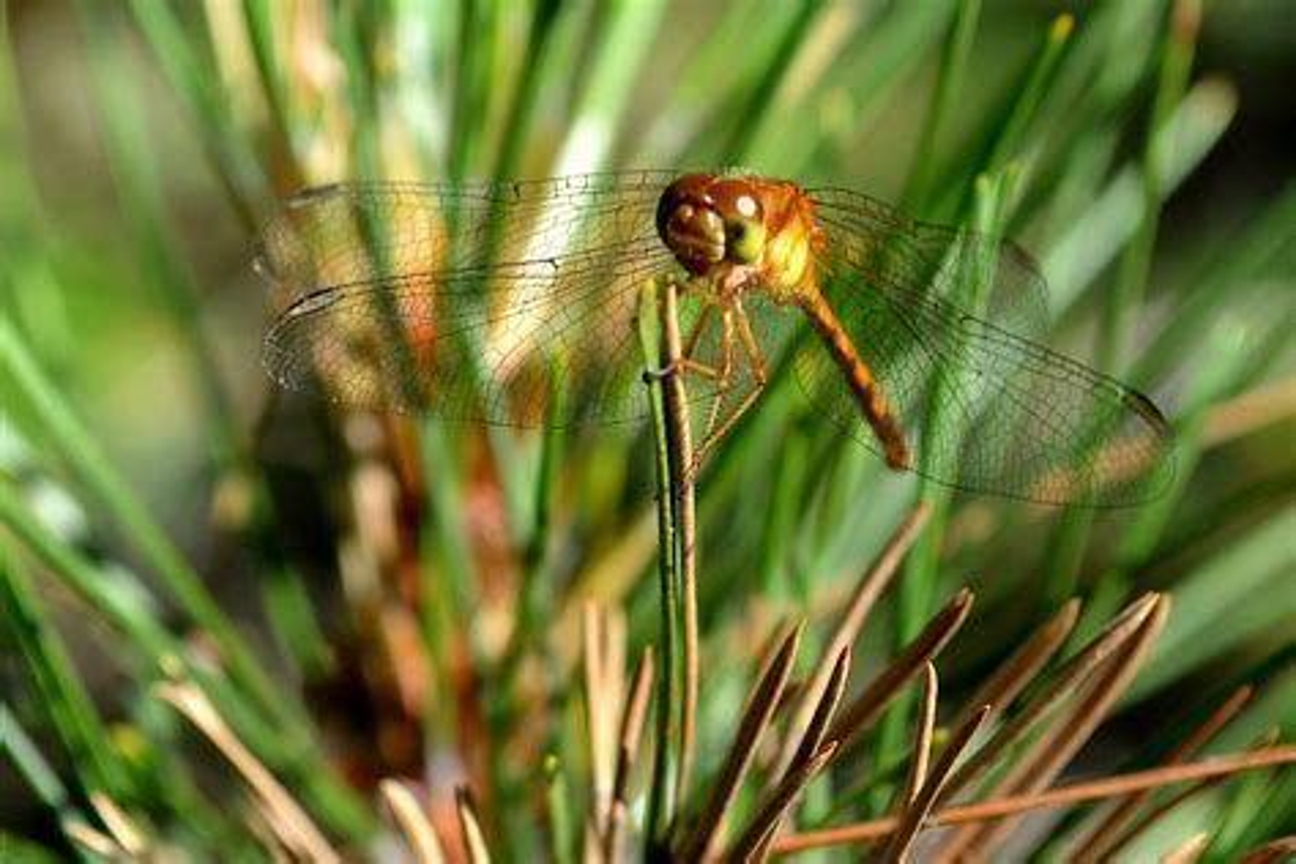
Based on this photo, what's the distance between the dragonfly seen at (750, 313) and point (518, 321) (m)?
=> 0.015m
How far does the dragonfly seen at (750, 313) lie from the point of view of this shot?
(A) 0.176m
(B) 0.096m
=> (A) 0.176m
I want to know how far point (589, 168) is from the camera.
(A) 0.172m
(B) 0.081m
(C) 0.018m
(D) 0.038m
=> (A) 0.172m
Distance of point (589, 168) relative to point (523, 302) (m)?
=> 0.009m
